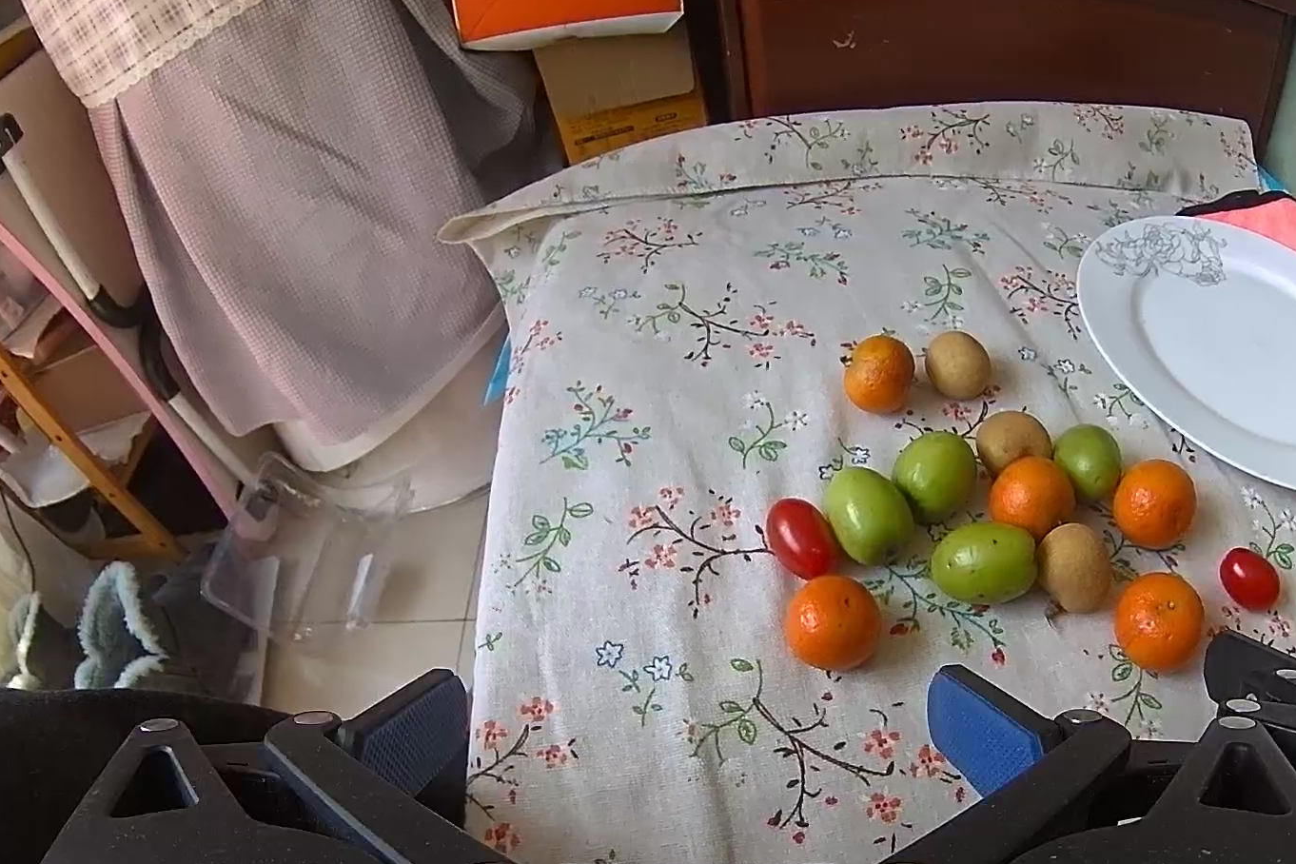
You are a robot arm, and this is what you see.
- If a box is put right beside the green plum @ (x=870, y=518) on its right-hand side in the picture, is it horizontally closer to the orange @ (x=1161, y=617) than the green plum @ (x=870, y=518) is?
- yes
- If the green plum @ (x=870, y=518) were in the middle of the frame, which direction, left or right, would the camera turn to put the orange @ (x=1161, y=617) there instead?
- right
